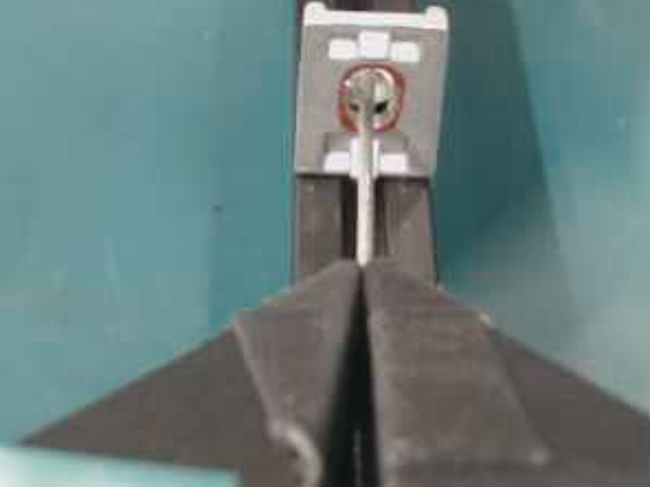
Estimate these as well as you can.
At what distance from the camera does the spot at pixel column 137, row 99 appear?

about 10.6 inches

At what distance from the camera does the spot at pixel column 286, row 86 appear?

about 10.7 inches

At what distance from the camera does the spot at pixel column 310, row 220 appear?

about 7.7 inches

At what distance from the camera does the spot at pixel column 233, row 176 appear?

about 10.0 inches

